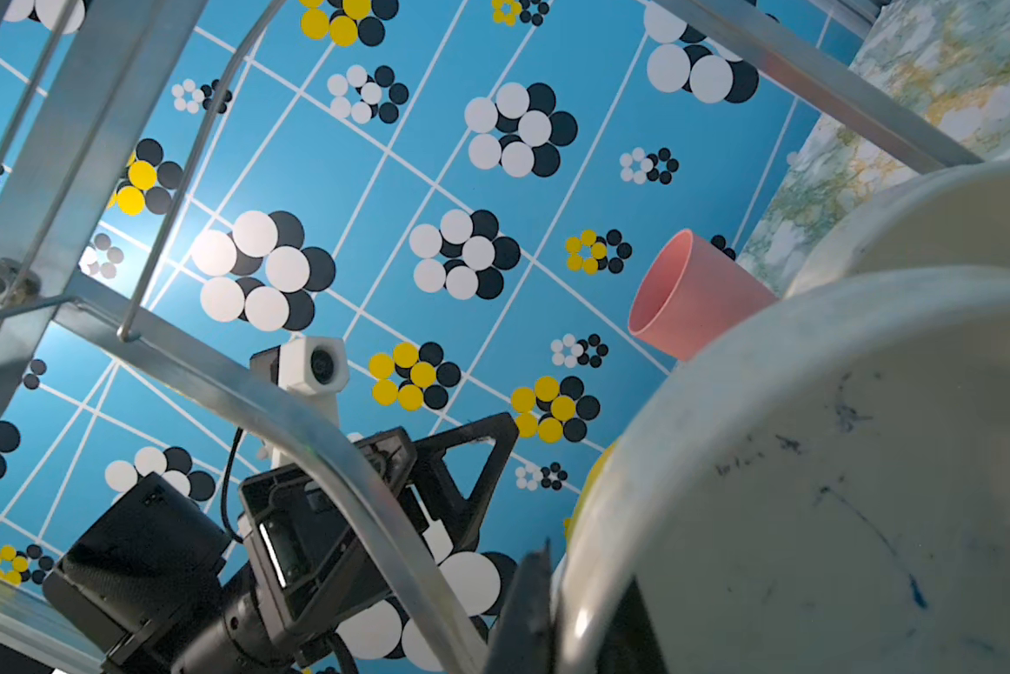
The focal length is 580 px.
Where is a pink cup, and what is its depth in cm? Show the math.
Pixel: (701, 294)
Edge pixels: (661, 349), (731, 259)
Size in pixels = √((731 - 661)² + (349 - 259)²) = 114 px
True size ≈ 7.2 cm
Depth = focal length × true size / size in pixels = 580 × 7.2 / 114 = 36.6 cm
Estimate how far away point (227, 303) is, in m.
0.657
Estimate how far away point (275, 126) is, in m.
0.628
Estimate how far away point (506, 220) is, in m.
0.649
